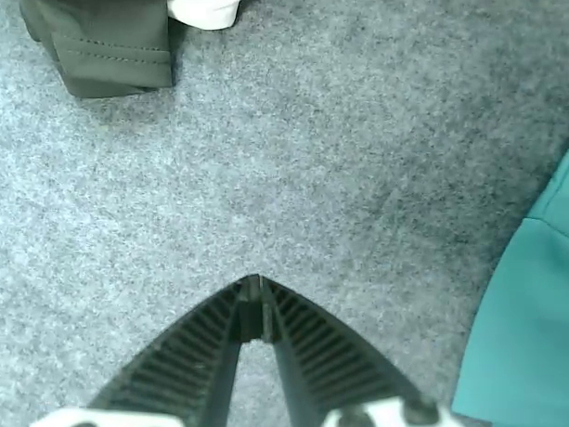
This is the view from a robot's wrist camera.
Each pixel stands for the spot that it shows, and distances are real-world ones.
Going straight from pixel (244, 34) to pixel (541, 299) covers 0.198 m.
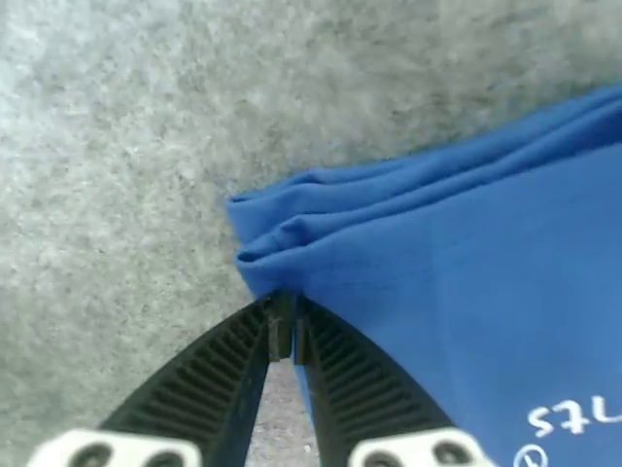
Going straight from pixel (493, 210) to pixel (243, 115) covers 0.073 m.
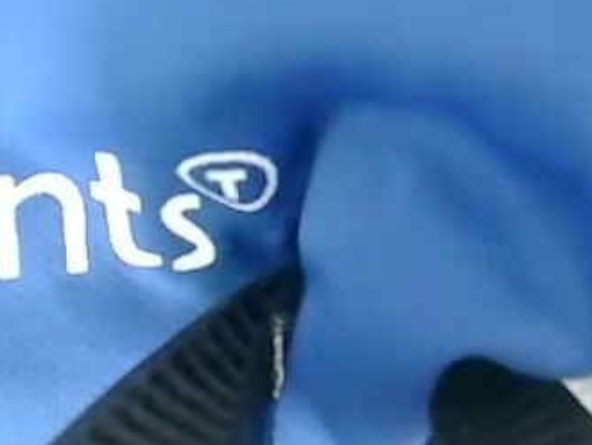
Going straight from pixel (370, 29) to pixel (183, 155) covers 0.034 m.
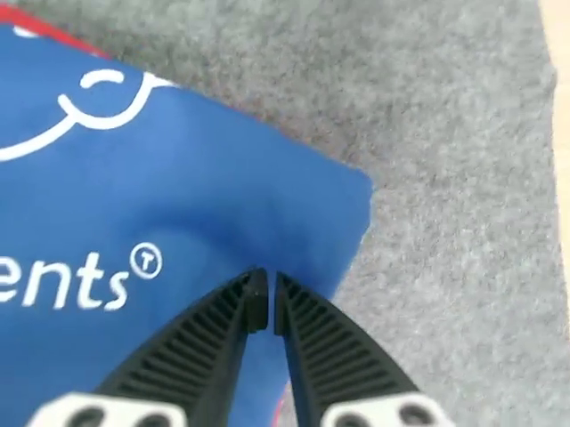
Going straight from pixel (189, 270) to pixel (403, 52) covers 0.145 m.
